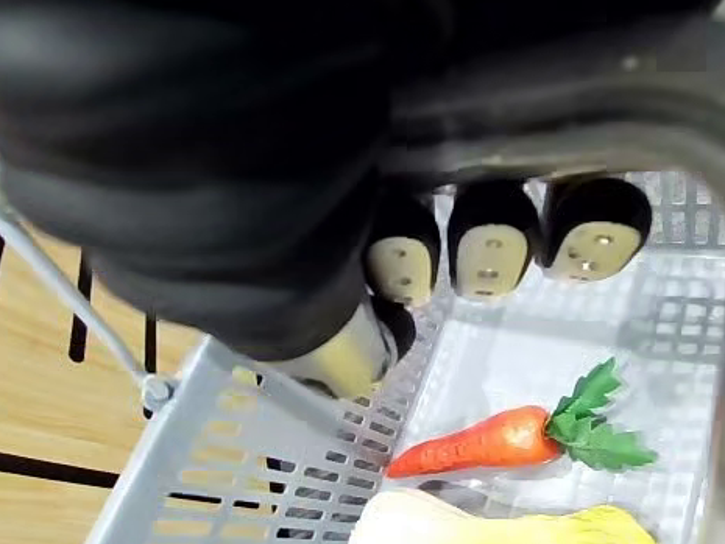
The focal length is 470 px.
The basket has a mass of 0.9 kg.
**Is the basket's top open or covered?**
The basket's top is open.

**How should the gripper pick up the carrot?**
Grip it gently around the thick middle of its body rather than by the leaves.

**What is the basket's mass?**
0.9 kg

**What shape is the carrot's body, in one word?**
Tapered

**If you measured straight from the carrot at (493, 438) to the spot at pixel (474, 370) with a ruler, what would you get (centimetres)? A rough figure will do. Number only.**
7

